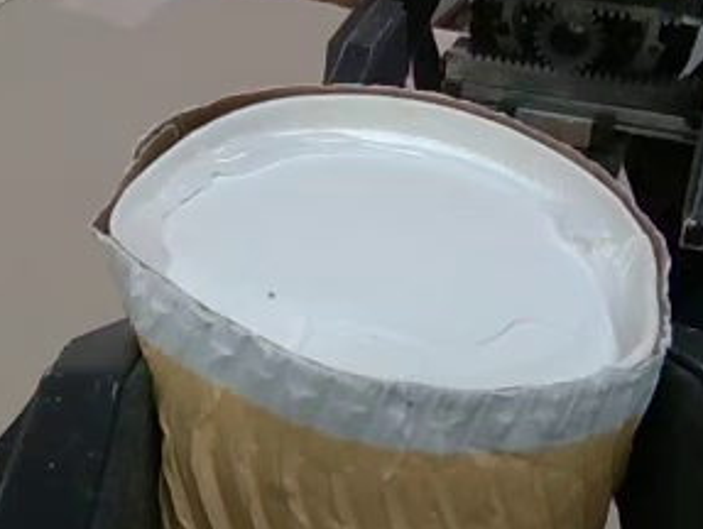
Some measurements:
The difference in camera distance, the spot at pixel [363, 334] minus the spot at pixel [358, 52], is -0.122m.
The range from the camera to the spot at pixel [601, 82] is 0.236m.
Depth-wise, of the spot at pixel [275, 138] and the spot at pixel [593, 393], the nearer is the spot at pixel [593, 393].
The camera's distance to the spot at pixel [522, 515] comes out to 0.074m.
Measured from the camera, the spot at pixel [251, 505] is 0.073m away.
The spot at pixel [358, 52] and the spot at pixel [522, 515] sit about 0.137m from each other.
